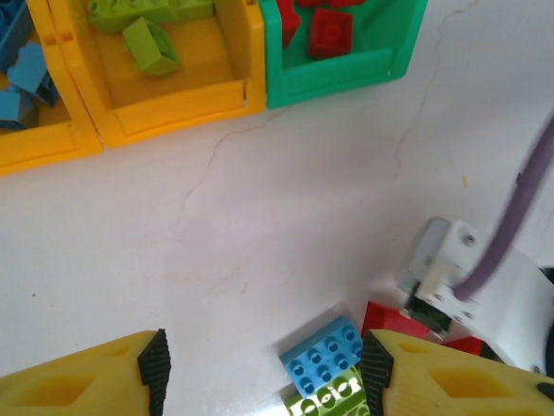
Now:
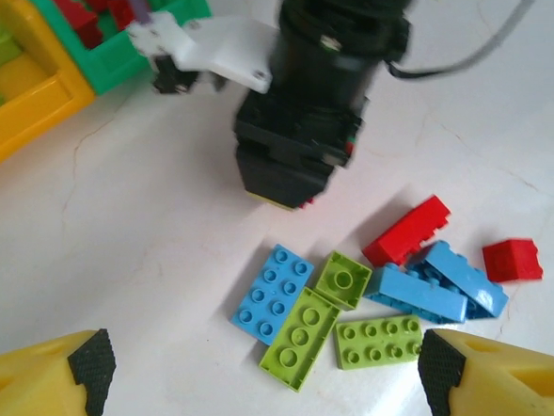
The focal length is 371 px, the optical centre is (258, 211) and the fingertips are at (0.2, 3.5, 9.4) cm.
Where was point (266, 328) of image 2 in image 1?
[308, 386]
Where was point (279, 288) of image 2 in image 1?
[334, 359]
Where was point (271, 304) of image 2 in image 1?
[321, 369]
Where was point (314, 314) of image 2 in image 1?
[347, 388]
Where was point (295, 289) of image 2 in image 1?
[346, 367]
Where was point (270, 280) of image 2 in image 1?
[331, 349]
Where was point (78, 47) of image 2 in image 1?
[276, 65]
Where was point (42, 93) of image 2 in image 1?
[224, 92]
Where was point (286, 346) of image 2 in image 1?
[314, 403]
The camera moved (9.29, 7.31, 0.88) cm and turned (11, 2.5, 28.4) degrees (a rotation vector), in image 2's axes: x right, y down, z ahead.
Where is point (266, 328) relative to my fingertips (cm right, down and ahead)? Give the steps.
Match in image 1: (308, 386)
Lens distortion: small
Corrected for the turn = (308, 386) rotated by (-11, -2.5, -28.4) degrees = (400, 430)
Disparity in x = 400 - 266 = 134 px
Pixels from centre = 400 - 258 = 142 px
Depth = (focal length × move right - pixels from centre × move ahead) / disparity = (371 × 9.29 - 142 × 0.88) / 134 = (3446.59 - 124.96) / 134 = 3321.63 / 134 = 24.8 cm
Right of the camera = (x - centre x) × depth / focal length = (266 - 258) × 24.8 / 371 = 0.5 cm
Down from the camera = (y - centre y) × depth / focal length = (328 - 211) × 24.8 / 371 = 7.8 cm
Offset = (right, down, depth) - fingertips = (0.5, 7.8, 24.8) - (0.2, 3.5, 9.4) = (0.3, 4.3, 15.4) cm
Would closing now pinch that exact spot? no
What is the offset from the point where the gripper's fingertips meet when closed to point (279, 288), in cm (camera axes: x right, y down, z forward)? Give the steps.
Match in image 1: (334, 359)
Lens distortion: small
Corrected for the turn = (334, 359) rotated by (-11, -2.5, -28.4) degrees = (408, 387)
Disparity in x = 408 - 279 = 129 px
Pixels from centre = 408 - 258 = 150 px
Depth = (focal length × move right - pixels from centre × move ahead) / disparity = (371 × 9.29 - 150 × 0.88) / 129 = (3446.59 - 132) / 129 = 3314.59 / 129 = 25.7 cm
Right of the camera = (x - centre x) × depth / focal length = (279 - 258) × 25.7 / 371 = 1.5 cm
Down from the camera = (y - centre y) × depth / focal length = (288 - 211) × 25.7 / 371 = 5.3 cm
Offset = (right, down, depth) - fingertips = (1.5, 5.3, 25.7) - (0.2, 3.5, 9.4) = (1.3, 1.8, 16.3) cm
Would closing now pinch that exact spot? no
